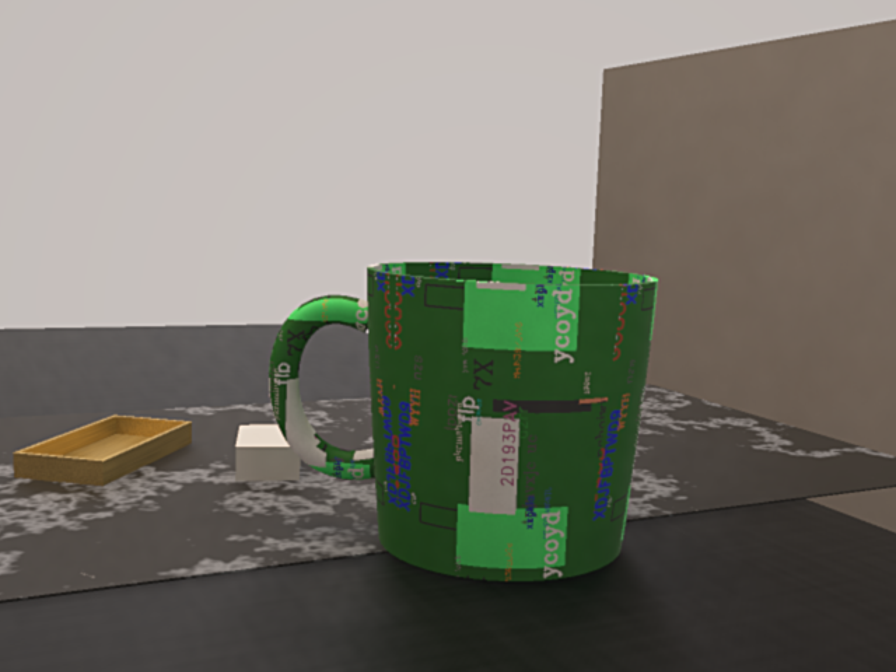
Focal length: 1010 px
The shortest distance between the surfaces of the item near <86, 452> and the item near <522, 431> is 3.1 in.
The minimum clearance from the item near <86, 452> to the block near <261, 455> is 1.1 in.
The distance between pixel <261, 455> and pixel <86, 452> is 3.2 in.
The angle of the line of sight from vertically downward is 82°.
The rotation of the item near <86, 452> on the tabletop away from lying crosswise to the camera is 78°.
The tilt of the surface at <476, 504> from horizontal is 85°.
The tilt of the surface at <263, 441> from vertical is 88°.
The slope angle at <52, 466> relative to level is 90°.
